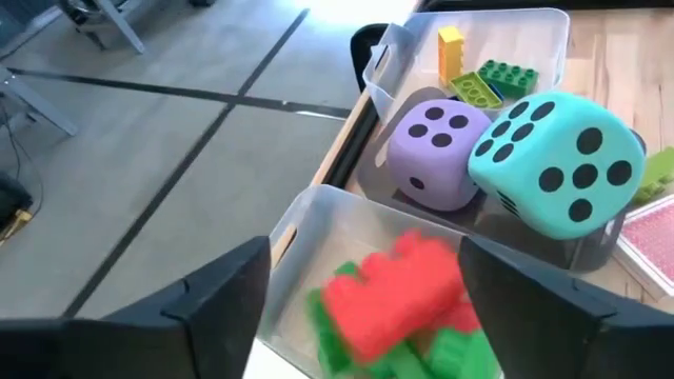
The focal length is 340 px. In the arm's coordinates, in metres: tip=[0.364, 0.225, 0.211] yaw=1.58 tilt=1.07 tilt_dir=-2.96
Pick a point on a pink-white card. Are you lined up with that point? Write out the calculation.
Pink-white card: pixel (647, 235)
Going straight down, the gripper lands at: (426, 365)
Offset right in the image ≈ 0.185 m
Offset up in the image ≈ 0.090 m
Image right, in the arm's axes = (cos(yaw), sin(yaw)) = (cos(1.58), sin(1.58)) = (-0.009, 1.000)
Image up, in the arm's axes = (-sin(yaw), cos(yaw)) = (-1.000, -0.009)
Move = offset right × image right + offset up × image up = 0.185 × (-0.009, 1.000) + 0.090 × (-1.000, -0.009) = (-0.092, 0.184) m
Goal = tip + move = (0.364, 0.225) + (-0.092, 0.184) = (0.272, 0.409) m
Length of the move = √((-0.092)² + 0.184²) = 0.206 m
Lined up (within 0.02 m)? 0.206 ≥ 0.02, so no
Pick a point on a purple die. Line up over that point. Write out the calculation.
Purple die: pixel (438, 131)
Going straight down, the gripper lands at: (426, 365)
Offset right in the image ≈ 0.044 m
Offset up in the image ≈ 0.180 m
Image right, in the arm's axes = (cos(yaw), sin(yaw)) = (cos(1.58), sin(1.58)) = (-0.009, 1.000)
Image up, in the arm's axes = (-sin(yaw), cos(yaw)) = (-1.000, -0.009)
Move = offset right × image right + offset up × image up = 0.044 × (-0.009, 1.000) + 0.180 × (-1.000, -0.009) = (-0.180, 0.042) m
Goal = tip + move = (0.364, 0.225) + (-0.180, 0.042) = (0.184, 0.267) m
Length of the move = √((-0.180)² + 0.042²) = 0.185 m
Lined up before the move (within 0.02 m)? 0.185 ≥ 0.02, so no
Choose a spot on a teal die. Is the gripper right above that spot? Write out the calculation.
Teal die: pixel (558, 159)
Going straight down, the gripper lands at: (426, 365)
Offset right in the image ≈ 0.106 m
Offset up in the image ≈ 0.096 m
Image right, in the arm's axes = (cos(yaw), sin(yaw)) = (cos(1.58), sin(1.58)) = (-0.009, 1.000)
Image up, in the arm's axes = (-sin(yaw), cos(yaw)) = (-1.000, -0.009)
Move = offset right × image right + offset up × image up = 0.106 × (-0.009, 1.000) + 0.096 × (-1.000, -0.009) = (-0.097, 0.105) m
Goal = tip + move = (0.364, 0.225) + (-0.097, 0.105) = (0.267, 0.330) m
Length of the move = √((-0.097)² + 0.105²) = 0.143 m
Lined up (within 0.02 m)? 0.143 ≥ 0.02, so no
